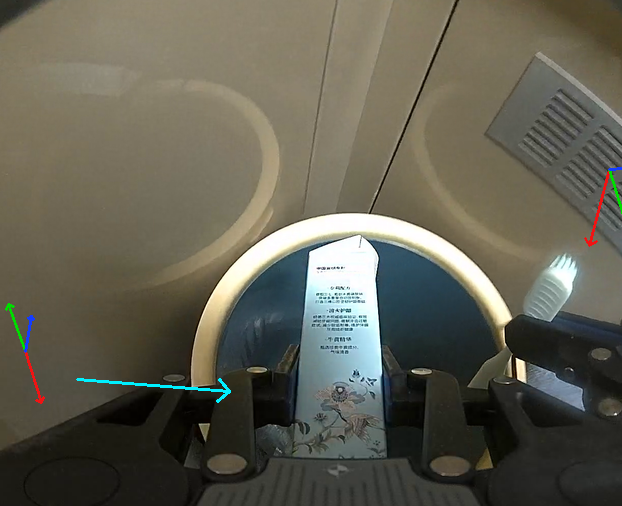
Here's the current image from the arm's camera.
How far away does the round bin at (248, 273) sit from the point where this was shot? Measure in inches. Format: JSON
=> {"answer_in": 12.5}
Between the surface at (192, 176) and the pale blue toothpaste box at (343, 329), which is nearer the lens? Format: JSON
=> {"answer": "pale blue toothpaste box at (343, 329)"}
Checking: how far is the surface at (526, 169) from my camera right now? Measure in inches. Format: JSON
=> {"answer_in": 9.9}
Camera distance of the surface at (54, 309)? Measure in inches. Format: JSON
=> {"answer_in": 6.3}
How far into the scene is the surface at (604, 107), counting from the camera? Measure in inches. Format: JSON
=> {"answer_in": 6.8}
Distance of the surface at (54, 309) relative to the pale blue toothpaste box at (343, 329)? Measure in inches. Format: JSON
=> {"answer_in": 5.8}
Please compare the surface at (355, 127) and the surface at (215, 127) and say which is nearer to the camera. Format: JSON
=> {"answer": "surface at (215, 127)"}
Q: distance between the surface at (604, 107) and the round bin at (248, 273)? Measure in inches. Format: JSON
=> {"answer_in": 11.7}
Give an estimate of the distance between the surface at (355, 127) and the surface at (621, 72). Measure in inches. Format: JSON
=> {"answer_in": 9.5}
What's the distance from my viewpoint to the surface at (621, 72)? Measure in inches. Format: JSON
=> {"answer_in": 5.9}
